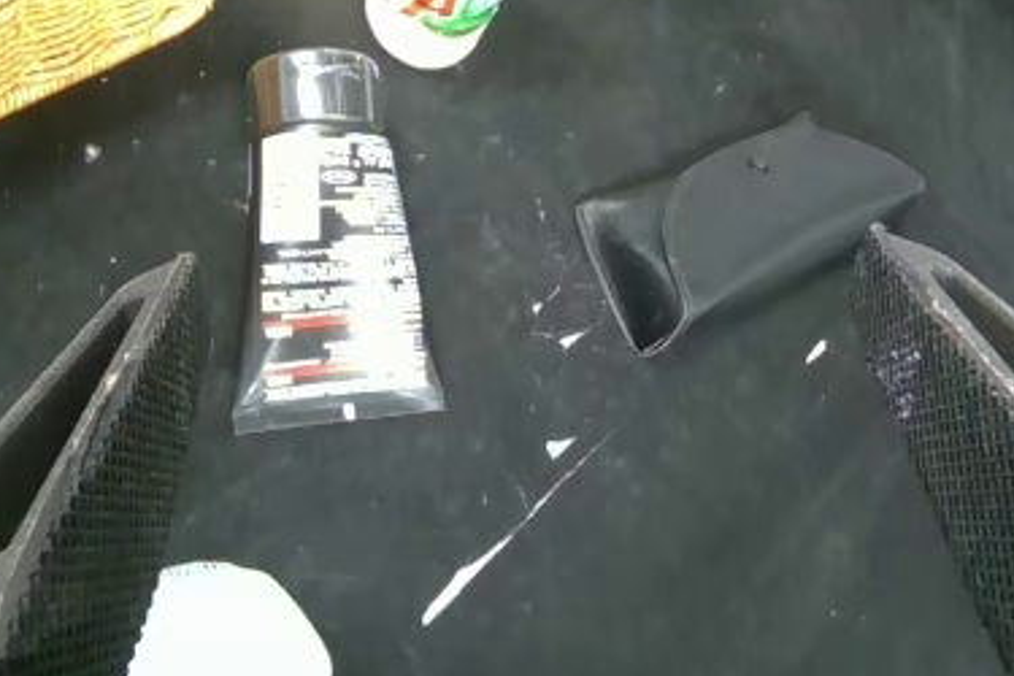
Q1. What would you say the width of the black pouch at 726,228 is, in m?
A1. roughly 0.067 metres

Q2. Give me the range from the camera to the black pouch at 726,228. I need it in m.
A2. I'd estimate 0.372 metres.

